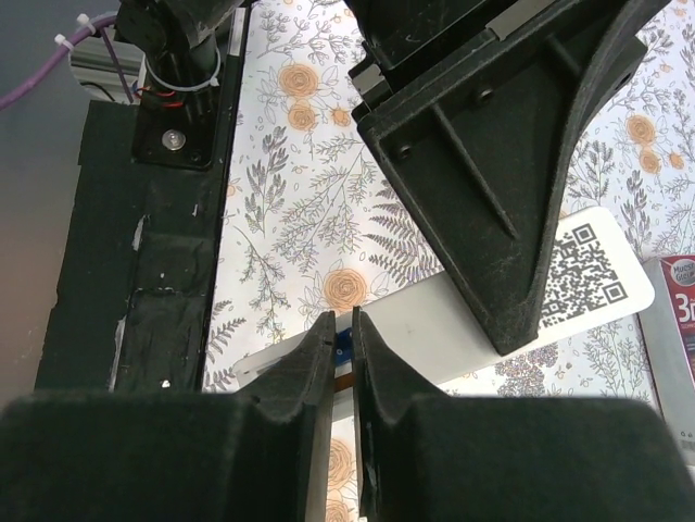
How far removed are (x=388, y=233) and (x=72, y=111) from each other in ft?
1.002

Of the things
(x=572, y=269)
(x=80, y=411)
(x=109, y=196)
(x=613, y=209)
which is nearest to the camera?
(x=80, y=411)

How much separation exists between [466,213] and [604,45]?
5.9 cm

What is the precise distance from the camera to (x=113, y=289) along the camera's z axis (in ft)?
1.147

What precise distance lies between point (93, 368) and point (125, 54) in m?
0.287

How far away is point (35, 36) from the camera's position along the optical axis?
385mm

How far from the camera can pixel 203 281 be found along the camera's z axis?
0.367 m

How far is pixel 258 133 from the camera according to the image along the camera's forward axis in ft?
1.330

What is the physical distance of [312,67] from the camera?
0.433 meters

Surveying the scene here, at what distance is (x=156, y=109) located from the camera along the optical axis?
0.386 metres

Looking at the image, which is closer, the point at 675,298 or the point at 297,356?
the point at 297,356

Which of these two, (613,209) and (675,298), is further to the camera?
(613,209)

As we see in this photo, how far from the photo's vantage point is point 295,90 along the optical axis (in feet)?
1.388

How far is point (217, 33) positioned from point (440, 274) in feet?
1.300

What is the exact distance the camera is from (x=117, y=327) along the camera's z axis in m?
0.344

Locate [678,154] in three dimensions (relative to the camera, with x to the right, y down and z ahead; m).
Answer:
(0.394, -0.132, 0.503)

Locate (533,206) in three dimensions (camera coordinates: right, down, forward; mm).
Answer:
(57, -18, 130)

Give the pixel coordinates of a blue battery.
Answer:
(344, 346)
